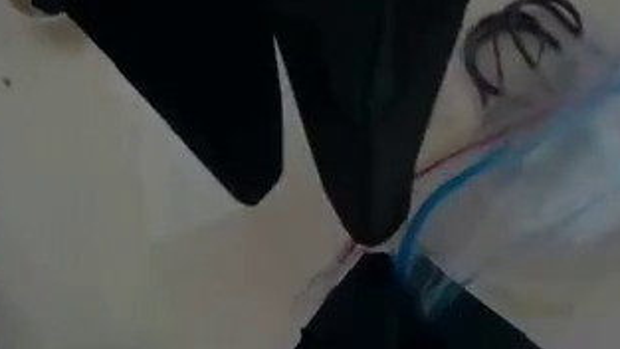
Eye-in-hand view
**Question:** Measure how far point (609, 72) and point (236, 262) are from each other. [cm] A rough figure will do. Reply in plain English.
**Answer:** Straight line: 16cm.

**Question:** What distance separates point (236, 262) from the camera? [cm] A rough figure will do. Reply in plain English.
**Answer:** Depth: 25cm.

**Question:** Measure the straight-line distance from point (185, 209) to point (113, 197). [cm] A rough figure will do. Reply in plain English.
**Answer:** They're about 3cm apart.

**Question:** How far would I have to move to get from point (52, 328) to point (163, 272) in a straight line? [cm] A rough figure will do. Reply in plain English.
**Answer:** 5cm or so.

**Question:** Would point (157, 302) be more than 13cm from the camera in this shot? Answer yes or no.
**Answer:** yes

**Question:** Please report the distance between the lens and point (185, 209). [cm] A rough figure will do. Reply in plain English.
**Answer:** 26cm from the camera.

**Question:** How far is point (609, 72) from where the picture was taken? [cm] A rough figure will do. Reply in plain English.
**Answer:** Close to 24cm.

